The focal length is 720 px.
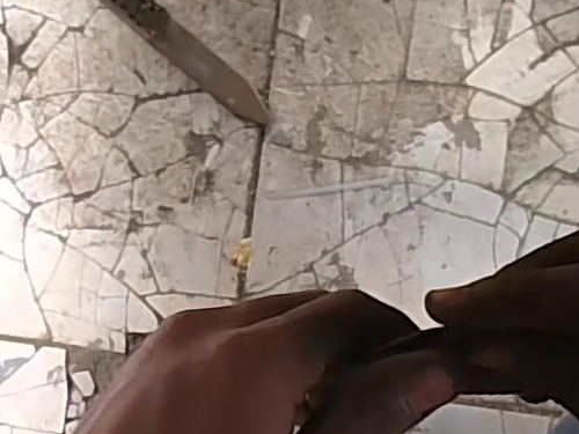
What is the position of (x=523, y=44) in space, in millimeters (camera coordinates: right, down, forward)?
(204, -151, 648)

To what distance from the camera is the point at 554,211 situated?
2.084ft

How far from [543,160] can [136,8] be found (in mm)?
375

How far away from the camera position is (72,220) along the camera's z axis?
0.62 m

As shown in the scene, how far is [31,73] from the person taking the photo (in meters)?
0.63

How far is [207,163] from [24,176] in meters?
0.16

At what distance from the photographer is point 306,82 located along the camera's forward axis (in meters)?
0.64

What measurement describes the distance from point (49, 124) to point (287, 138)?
21.3 centimetres

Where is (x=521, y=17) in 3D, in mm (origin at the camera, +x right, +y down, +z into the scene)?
(202, -175, 650)

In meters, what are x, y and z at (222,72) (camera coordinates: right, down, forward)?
(-0.058, -0.124, 0.612)

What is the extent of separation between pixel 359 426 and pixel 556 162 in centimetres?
49.9

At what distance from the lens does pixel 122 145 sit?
0.63 meters

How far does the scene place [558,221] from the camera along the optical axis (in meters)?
0.63

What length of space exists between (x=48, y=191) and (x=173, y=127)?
0.408 ft

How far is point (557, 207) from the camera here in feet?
2.09

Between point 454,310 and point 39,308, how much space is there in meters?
0.48

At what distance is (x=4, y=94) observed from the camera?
0.63 m

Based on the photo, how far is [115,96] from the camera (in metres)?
0.63
